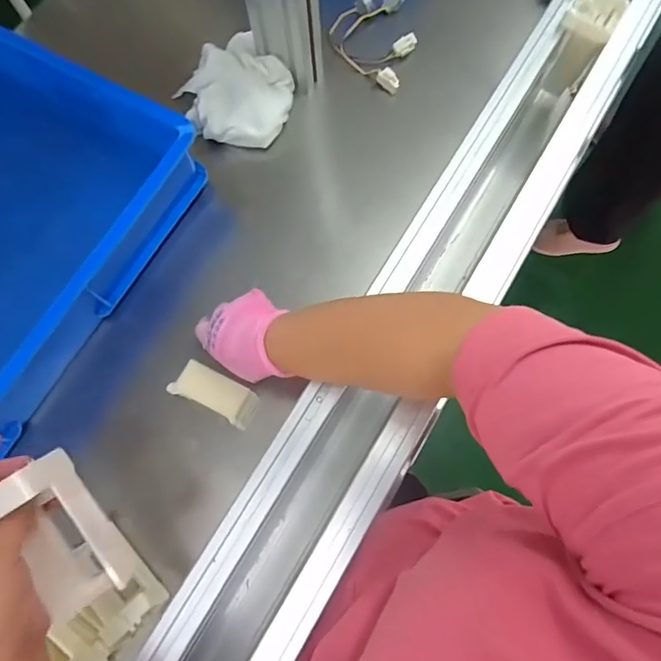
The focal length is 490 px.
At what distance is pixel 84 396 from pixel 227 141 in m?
0.36

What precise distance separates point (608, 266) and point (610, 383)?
53.90 inches

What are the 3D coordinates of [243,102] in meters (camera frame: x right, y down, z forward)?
(-0.111, -0.291, 0.626)

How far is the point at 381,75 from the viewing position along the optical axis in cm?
65.8

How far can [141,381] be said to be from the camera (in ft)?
1.97

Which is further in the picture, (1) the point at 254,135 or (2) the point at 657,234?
(2) the point at 657,234

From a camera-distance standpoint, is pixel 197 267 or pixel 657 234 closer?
pixel 197 267

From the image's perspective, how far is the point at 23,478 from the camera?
28.8 centimetres

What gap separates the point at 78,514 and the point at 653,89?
1.19m

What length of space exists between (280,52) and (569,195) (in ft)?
3.31

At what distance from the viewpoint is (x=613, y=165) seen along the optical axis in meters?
1.11

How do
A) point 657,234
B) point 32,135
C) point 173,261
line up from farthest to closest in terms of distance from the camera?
point 657,234, point 32,135, point 173,261

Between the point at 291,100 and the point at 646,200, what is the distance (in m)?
0.89

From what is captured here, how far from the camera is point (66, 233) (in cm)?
76.4

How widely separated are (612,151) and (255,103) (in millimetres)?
866

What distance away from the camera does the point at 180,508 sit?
0.58 m

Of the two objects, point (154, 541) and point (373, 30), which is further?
point (373, 30)

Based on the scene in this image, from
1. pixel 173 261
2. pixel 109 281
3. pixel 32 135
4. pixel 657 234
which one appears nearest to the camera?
pixel 109 281

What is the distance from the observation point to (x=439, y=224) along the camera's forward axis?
0.60m

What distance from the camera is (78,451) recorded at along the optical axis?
22.00 inches

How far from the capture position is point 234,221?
668 mm

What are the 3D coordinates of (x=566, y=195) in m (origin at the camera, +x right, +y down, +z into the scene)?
(0.646, -0.370, 1.343)

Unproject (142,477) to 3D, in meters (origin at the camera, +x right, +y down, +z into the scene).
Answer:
(-0.222, 0.174, 0.580)
